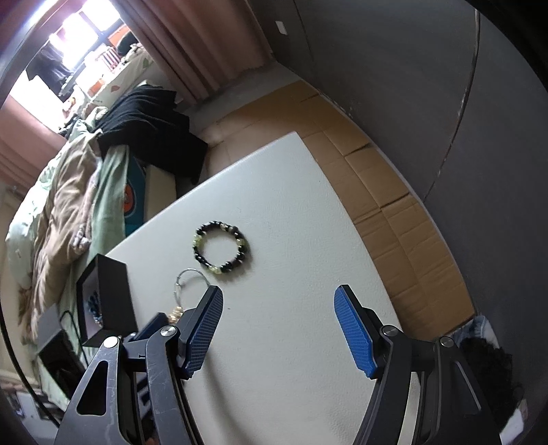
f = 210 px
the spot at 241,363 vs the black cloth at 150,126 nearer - The spot at 241,363.
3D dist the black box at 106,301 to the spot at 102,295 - 9 mm.
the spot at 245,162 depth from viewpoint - 249 mm.
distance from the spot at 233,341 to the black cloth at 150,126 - 849 mm.
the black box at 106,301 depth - 199 mm.
